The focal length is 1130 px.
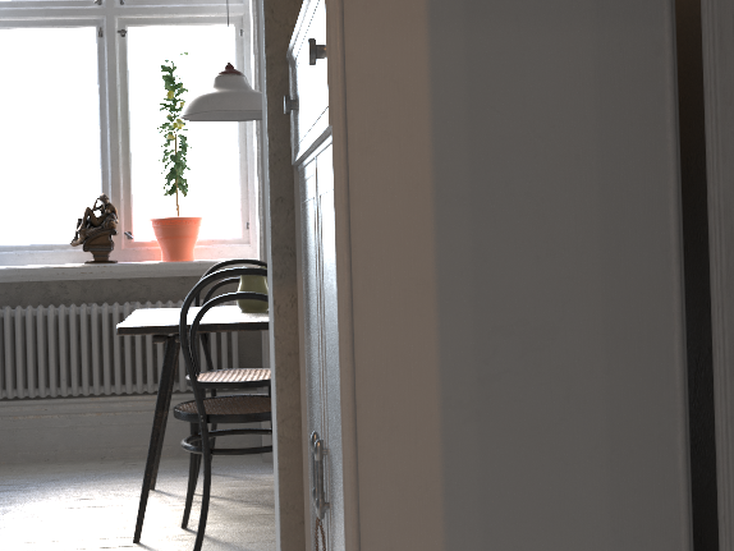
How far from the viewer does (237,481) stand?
470cm

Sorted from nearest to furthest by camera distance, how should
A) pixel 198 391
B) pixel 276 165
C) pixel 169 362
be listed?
pixel 276 165
pixel 198 391
pixel 169 362

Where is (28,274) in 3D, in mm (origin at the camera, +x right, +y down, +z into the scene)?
(-1553, -5, 5125)

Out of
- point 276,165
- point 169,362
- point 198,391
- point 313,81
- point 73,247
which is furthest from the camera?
point 73,247

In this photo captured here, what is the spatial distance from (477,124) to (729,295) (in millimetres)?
287

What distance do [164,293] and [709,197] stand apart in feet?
14.2

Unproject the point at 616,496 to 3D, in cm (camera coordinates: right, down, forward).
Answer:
(24, 22, 113)

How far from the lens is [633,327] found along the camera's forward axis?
1129 millimetres

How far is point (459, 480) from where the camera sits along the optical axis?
1113 millimetres

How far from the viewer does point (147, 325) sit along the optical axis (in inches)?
147

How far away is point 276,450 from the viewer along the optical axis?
1.75 m

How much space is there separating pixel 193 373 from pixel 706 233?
8.24 ft

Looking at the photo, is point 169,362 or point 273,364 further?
point 169,362

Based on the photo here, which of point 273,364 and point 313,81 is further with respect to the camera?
point 273,364

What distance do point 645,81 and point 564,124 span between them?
0.30 ft

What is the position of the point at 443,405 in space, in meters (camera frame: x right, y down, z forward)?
(0.07, 0.13, 1.11)

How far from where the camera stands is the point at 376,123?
43.0 inches

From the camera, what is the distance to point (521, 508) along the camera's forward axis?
1121 mm

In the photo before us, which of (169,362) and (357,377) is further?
(169,362)

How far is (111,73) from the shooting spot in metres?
5.34

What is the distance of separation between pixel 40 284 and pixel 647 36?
445 cm

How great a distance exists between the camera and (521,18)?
1.11 m

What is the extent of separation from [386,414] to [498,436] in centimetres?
11
